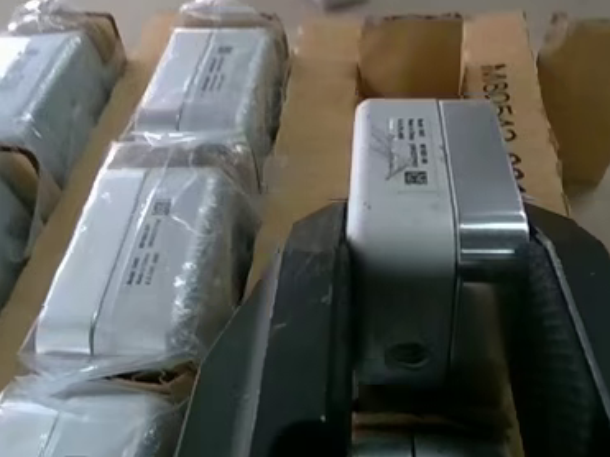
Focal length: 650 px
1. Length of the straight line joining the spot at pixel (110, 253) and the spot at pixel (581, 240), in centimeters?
7 centimeters.
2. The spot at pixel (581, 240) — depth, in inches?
3 inches.
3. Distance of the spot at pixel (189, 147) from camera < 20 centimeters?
Yes.
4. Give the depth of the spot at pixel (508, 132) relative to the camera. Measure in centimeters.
13 centimeters.
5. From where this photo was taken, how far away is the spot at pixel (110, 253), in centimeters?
10 centimeters.
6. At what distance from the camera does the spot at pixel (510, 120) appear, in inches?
5 inches.
